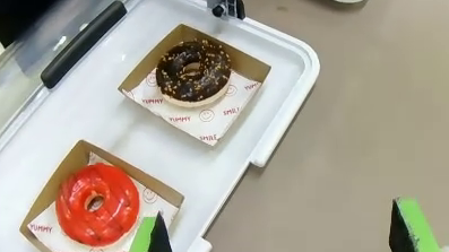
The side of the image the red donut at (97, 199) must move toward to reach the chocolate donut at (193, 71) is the right.
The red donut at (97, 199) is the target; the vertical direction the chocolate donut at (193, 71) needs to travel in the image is down.
